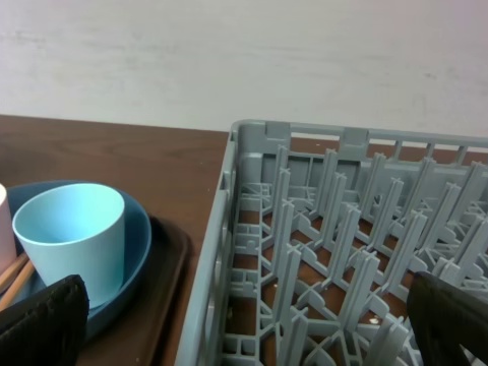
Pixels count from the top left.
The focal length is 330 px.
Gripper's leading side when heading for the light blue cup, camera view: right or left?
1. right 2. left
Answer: 2
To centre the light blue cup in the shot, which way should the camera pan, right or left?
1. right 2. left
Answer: 2
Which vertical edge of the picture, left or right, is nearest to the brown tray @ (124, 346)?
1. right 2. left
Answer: 2
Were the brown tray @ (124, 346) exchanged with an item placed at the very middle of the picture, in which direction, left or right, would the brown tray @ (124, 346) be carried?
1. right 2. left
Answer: 1
